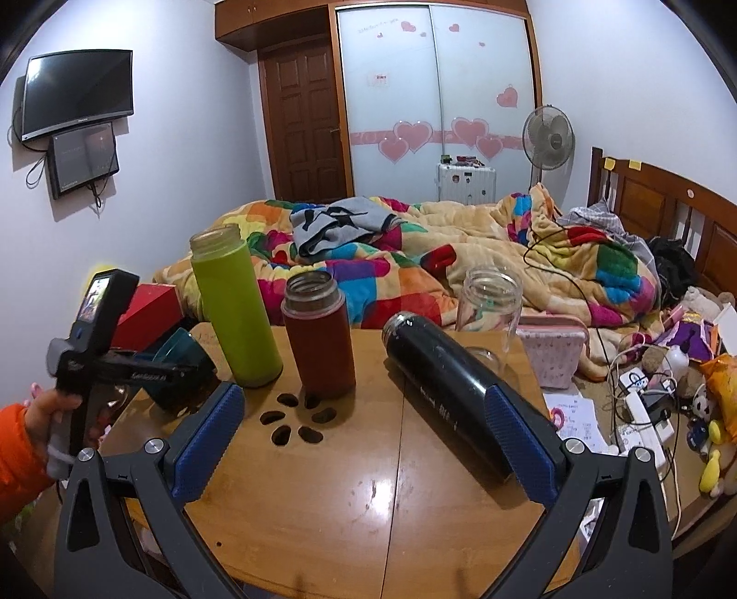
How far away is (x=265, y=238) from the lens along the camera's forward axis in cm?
100.7

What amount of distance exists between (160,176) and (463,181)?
186.5cm

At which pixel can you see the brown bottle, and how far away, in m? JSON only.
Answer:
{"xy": [320, 337], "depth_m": 0.248}

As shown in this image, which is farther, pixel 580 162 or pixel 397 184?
pixel 397 184

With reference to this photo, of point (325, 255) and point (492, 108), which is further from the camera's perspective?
point (492, 108)

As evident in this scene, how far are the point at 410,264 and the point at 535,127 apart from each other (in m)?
1.423

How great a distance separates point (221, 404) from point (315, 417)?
0.198 meters

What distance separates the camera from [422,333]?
0.282 metres

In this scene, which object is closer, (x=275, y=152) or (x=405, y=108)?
(x=405, y=108)

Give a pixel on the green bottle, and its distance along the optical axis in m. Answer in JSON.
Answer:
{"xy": [235, 304], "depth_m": 0.260}

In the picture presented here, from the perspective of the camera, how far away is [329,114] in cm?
226.1

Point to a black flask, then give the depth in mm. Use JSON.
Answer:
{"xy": [442, 392], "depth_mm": 233}

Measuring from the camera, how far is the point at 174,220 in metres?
1.469

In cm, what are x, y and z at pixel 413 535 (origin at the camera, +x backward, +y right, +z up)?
(-16.3, 3.9, -17.6)

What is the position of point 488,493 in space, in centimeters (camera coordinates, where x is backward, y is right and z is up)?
(-18.4, 10.7, -15.8)

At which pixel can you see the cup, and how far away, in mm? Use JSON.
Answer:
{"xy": [182, 355], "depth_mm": 266}

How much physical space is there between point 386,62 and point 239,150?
4.883 feet

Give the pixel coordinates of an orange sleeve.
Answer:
[17,460]

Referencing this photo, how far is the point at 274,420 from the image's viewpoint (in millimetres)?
270

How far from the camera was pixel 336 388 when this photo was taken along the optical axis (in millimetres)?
287

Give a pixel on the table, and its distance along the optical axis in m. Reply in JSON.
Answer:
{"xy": [369, 484], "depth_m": 0.206}

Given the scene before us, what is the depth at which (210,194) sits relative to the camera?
1827 millimetres

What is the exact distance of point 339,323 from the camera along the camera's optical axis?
0.832ft
